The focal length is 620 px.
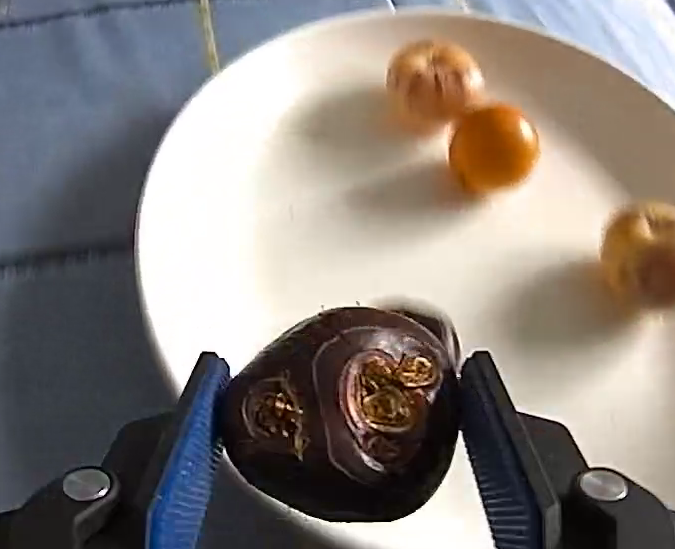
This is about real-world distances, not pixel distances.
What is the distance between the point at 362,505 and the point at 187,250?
131mm

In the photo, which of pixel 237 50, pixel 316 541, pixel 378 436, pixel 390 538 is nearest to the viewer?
pixel 378 436

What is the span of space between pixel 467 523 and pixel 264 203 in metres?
0.14

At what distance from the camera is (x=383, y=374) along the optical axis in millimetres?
110

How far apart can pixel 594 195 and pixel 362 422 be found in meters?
0.20

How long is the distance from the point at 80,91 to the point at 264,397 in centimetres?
23.6

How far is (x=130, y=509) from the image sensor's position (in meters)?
0.08

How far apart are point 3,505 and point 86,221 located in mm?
122

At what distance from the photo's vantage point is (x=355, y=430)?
0.10 metres

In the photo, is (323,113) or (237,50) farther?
(237,50)

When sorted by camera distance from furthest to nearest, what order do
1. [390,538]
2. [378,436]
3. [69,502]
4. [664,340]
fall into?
[664,340] > [390,538] > [378,436] > [69,502]

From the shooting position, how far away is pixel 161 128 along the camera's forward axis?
0.896 ft

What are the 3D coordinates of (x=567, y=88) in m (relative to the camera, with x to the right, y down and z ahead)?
(0.115, -0.091, 0.283)

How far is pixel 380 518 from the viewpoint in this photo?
0.353 feet

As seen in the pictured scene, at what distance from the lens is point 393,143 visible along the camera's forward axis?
10.64 inches

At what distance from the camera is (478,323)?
0.23 metres

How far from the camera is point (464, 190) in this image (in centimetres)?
26.0

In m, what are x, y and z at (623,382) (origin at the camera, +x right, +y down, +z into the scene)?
(0.108, 0.043, 0.215)

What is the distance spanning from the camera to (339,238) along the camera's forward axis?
0.24 meters

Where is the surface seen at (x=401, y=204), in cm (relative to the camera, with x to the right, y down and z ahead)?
(2.6, -2.9, 25.3)

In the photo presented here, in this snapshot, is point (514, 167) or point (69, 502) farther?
point (514, 167)

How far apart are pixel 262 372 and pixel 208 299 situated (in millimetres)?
103

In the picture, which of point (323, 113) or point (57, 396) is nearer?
point (57, 396)
